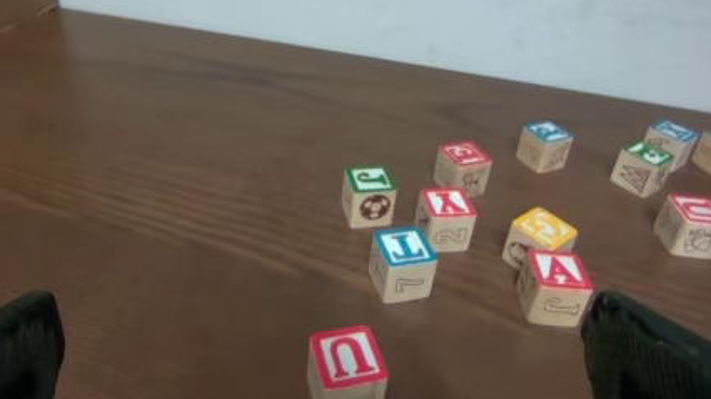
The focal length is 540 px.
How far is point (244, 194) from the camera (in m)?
0.397
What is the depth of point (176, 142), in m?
0.451
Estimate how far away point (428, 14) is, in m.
0.592
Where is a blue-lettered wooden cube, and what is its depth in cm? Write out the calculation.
Location: (403, 262)
Edge pixels: (403, 229), (403, 301)
Apparent size = 301 - 229 = 72 px
Real size ≈ 4.1 cm
Depth = focal length * real size / apparent size = 540 * 4.1 / 72 = 30.8 cm
